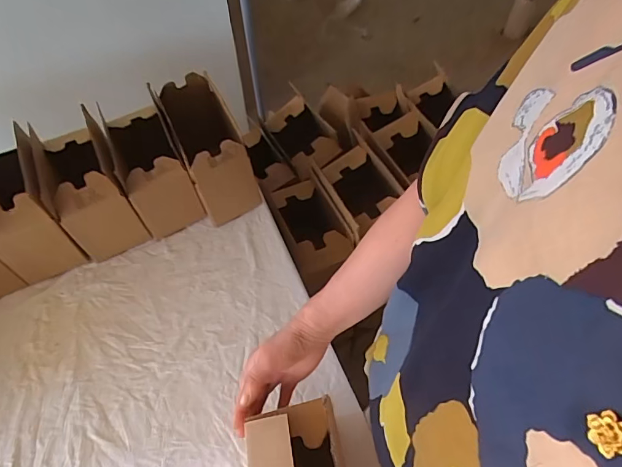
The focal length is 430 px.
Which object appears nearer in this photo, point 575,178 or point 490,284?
point 575,178

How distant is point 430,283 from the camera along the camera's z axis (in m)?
0.355

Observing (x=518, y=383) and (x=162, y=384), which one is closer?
(x=518, y=383)

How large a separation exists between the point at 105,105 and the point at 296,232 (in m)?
0.667

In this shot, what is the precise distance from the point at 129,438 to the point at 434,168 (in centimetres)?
55.9

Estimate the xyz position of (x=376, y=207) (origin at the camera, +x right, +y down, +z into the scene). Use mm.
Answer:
(128, -48, 856)

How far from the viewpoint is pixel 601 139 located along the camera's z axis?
0.632ft

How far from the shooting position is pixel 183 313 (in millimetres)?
720

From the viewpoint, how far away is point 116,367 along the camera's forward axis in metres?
0.668

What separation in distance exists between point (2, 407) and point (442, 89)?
1153 millimetres

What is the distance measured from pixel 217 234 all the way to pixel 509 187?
2.043 ft

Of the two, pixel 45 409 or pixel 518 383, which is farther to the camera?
pixel 45 409

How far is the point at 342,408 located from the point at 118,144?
0.606 m

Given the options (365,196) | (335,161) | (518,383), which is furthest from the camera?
(335,161)

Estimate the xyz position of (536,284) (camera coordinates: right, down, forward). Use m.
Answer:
(0.109, 0.025, 0.211)

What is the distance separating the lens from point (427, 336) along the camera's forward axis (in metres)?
0.341

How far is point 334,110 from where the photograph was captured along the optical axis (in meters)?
1.414

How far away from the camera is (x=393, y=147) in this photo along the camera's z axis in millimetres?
929

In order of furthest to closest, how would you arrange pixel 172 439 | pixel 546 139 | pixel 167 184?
1. pixel 167 184
2. pixel 172 439
3. pixel 546 139

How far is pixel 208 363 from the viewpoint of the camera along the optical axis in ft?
2.176

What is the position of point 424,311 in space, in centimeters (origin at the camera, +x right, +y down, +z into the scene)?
(9.4, 6.5, 35.7)

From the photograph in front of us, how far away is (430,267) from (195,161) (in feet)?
1.478

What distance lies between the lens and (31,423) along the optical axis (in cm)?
61.9
